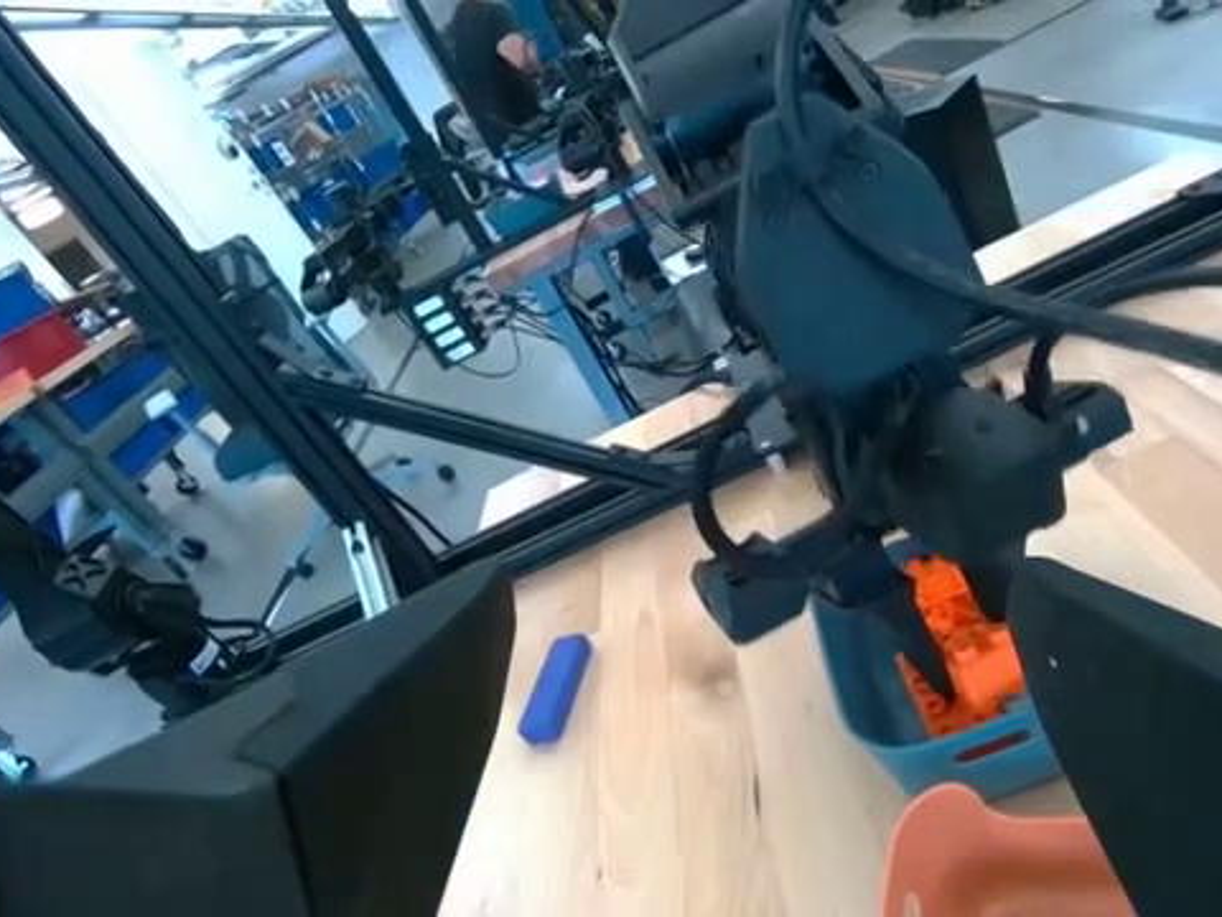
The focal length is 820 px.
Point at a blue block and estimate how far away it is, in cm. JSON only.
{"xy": [556, 689], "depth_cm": 51.6}
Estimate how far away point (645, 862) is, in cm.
39.5
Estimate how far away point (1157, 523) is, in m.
0.420
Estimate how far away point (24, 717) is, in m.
2.975
